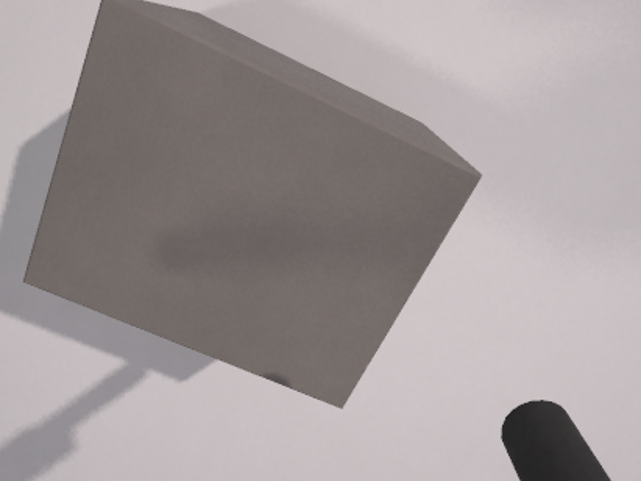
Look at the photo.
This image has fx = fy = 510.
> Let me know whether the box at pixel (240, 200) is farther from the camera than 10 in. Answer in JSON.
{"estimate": false}
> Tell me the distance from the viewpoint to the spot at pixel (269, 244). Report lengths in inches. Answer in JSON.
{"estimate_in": 5.3}
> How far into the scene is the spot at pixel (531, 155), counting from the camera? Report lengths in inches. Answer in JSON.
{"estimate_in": 8.5}
